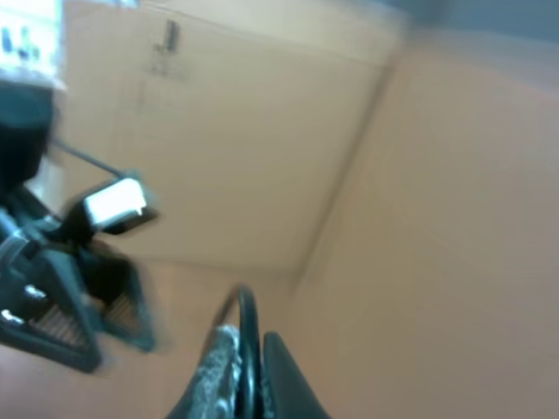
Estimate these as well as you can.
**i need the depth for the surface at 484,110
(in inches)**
I'd say 26 in.

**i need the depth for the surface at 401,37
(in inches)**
I'd say 41 in.

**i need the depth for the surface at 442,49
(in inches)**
I'd say 32 in.

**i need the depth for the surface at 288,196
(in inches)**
I'd say 46 in.

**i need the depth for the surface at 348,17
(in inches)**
I'd say 40 in.

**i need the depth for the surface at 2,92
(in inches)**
I'd say 10 in.

